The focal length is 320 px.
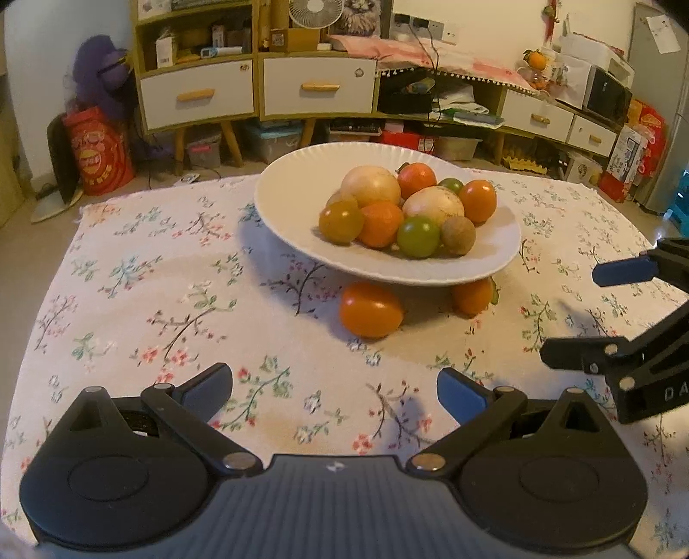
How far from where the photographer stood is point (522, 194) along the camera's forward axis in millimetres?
347

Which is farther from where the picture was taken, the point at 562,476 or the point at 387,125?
the point at 387,125

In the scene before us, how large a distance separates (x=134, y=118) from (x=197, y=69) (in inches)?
14.44

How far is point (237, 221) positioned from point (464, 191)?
189 mm

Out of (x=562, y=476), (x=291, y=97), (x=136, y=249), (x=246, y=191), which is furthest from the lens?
(x=291, y=97)

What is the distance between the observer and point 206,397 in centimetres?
11.2

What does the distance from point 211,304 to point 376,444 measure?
132mm

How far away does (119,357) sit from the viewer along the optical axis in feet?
0.529

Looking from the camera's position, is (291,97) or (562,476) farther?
(291,97)

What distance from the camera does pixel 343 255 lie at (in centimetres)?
19.2

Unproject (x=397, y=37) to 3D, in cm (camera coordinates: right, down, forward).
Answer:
(24.8, -101.8, 94.6)

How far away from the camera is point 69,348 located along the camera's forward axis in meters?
0.158

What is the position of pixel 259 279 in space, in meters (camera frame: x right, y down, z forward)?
(-0.051, -0.010, 0.215)

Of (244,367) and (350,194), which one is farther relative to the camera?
(350,194)

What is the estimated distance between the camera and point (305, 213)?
23.8cm

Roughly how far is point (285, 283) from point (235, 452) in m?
0.158

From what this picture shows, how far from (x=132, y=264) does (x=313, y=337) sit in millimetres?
155

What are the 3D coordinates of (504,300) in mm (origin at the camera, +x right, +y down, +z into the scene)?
(128, 5, 217)

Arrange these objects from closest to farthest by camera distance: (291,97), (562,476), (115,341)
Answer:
(562,476) → (115,341) → (291,97)

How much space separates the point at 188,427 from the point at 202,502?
28 mm

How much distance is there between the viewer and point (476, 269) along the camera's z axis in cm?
18.1

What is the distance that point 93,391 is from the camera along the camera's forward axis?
76 mm

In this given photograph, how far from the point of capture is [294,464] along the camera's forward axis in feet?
0.198
